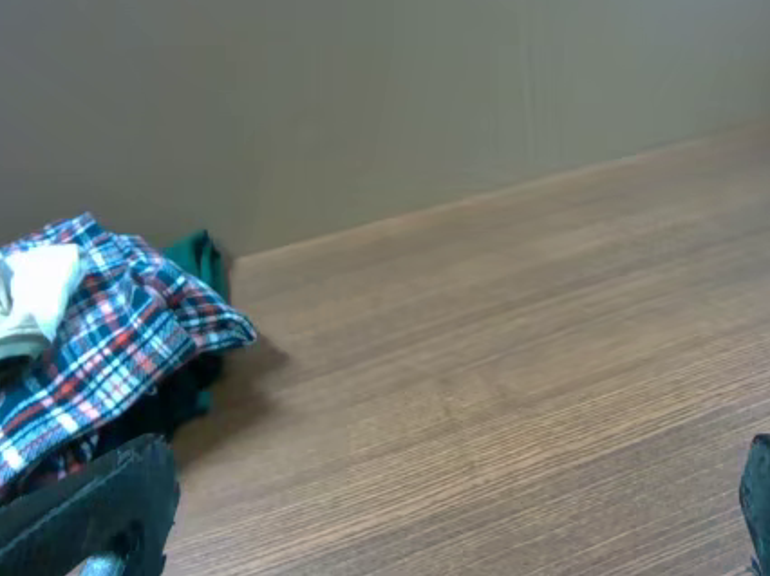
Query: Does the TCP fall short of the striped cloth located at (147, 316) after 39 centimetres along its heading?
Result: no
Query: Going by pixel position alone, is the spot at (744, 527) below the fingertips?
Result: yes
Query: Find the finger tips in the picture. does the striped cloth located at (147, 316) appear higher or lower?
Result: higher
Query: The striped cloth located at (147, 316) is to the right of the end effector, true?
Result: no
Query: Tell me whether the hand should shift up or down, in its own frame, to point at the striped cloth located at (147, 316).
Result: down
